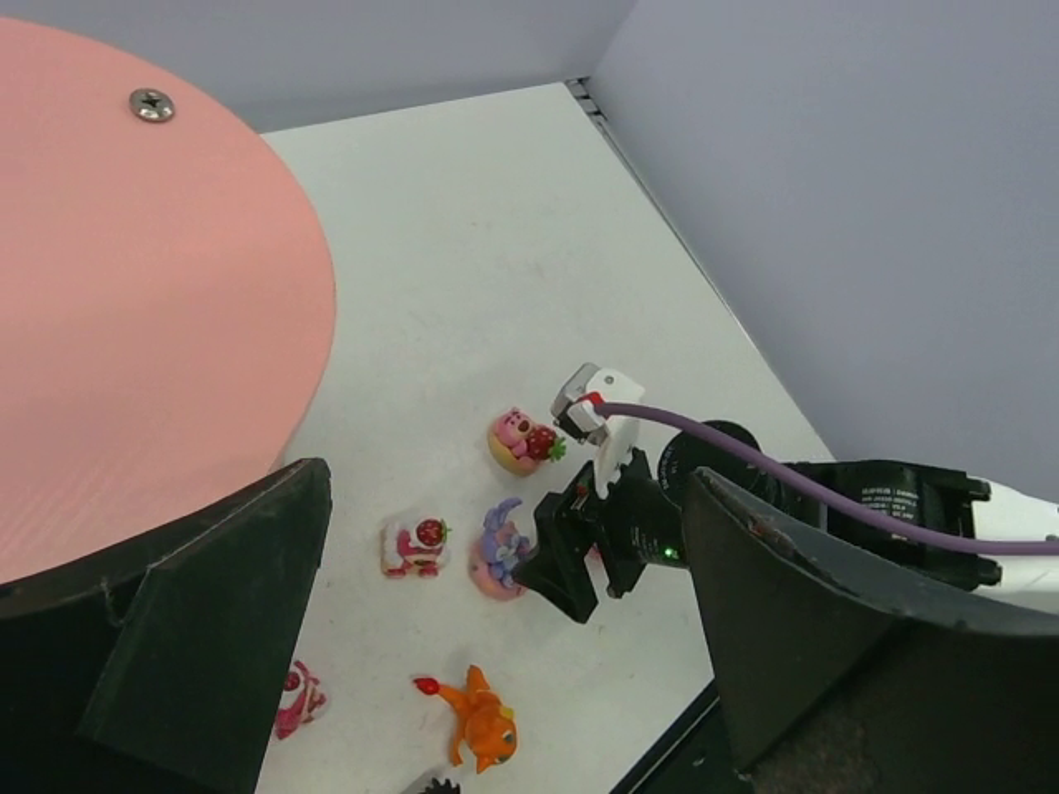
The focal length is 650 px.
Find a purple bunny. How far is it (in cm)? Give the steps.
Pixel: (505, 546)
Endpoints: (505, 500), (505, 586)
Size in the image = 586 - 500 = 86 px
True size ≈ 7.4 cm
Distance from the camera = focal length × true size / size in the image = 650 × 7.4 / 86 = 55.9 cm
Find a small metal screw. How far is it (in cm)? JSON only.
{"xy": [149, 103], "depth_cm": 20.8}
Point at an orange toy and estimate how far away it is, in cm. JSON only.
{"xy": [483, 718], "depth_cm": 47.7}
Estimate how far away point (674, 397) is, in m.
0.750
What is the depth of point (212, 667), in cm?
9.6
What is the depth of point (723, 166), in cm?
83.7
